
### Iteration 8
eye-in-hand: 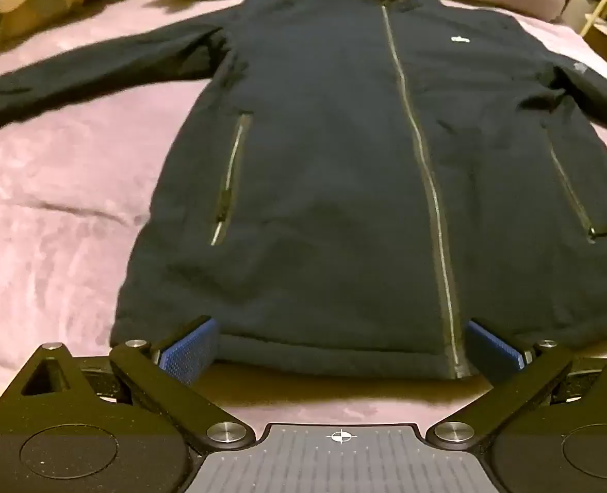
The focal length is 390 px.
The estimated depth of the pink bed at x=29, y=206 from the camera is 33.2 cm.

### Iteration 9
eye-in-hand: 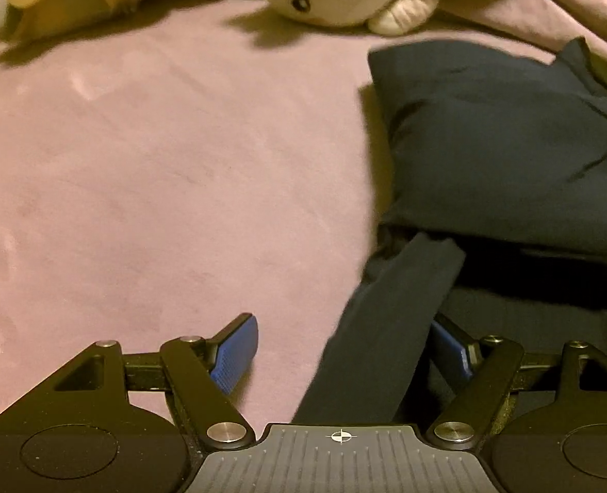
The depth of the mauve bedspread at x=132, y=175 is 27.2 cm.

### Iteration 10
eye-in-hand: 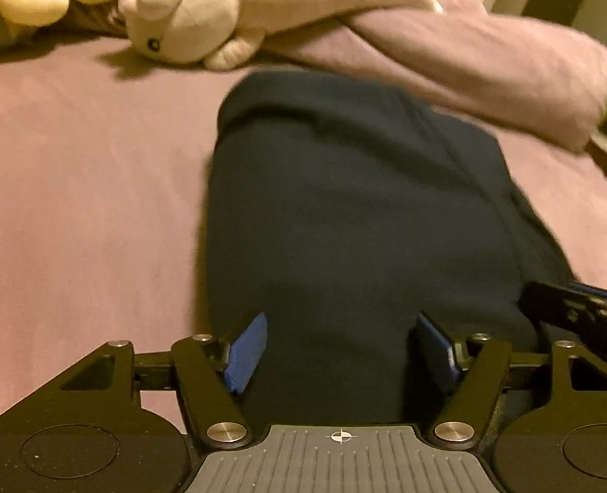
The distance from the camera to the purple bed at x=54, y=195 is 31.8 cm.
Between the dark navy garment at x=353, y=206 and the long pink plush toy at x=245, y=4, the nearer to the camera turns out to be the dark navy garment.
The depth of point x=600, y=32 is 188.8 cm.
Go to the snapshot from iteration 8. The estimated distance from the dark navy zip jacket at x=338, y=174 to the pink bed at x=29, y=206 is 32.2 cm.
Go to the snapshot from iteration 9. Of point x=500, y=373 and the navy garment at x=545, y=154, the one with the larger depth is the navy garment at x=545, y=154.
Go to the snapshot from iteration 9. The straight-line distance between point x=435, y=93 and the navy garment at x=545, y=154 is 8.1 cm.
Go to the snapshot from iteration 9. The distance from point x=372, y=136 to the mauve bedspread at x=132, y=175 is 19.0 cm.
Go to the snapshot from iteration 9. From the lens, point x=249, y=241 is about 23.4 cm away.
